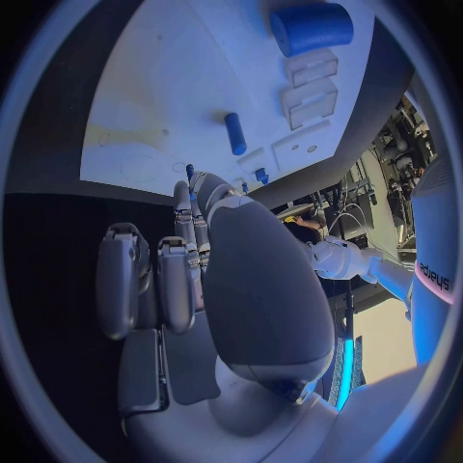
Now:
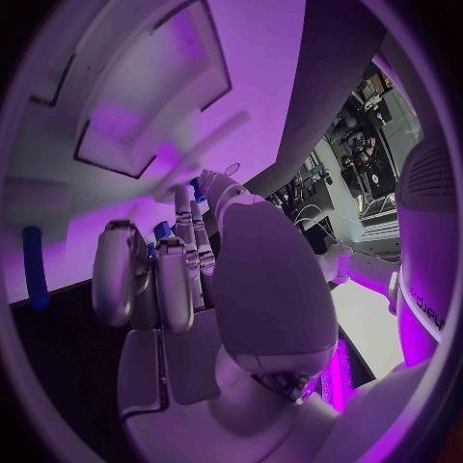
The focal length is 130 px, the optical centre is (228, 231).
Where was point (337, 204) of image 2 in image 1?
[377, 226]
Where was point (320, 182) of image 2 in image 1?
[364, 197]
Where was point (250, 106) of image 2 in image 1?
[331, 118]
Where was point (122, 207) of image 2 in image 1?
[257, 143]
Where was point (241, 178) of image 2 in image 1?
[311, 159]
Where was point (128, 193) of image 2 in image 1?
[267, 136]
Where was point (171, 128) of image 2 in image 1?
[310, 117]
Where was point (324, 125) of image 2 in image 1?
[370, 138]
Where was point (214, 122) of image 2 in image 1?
[316, 121]
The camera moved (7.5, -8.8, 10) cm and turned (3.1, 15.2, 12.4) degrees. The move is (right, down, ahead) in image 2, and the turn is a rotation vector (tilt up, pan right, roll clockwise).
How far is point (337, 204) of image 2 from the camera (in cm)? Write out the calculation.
In image 1: (377, 226)
Lens distortion: too large to triangulate
Depth by eye ≈ 228.4 cm
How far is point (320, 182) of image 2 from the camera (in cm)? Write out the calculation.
In image 1: (364, 197)
Lens distortion: too large to triangulate
Depth by eye ≈ 123.7 cm
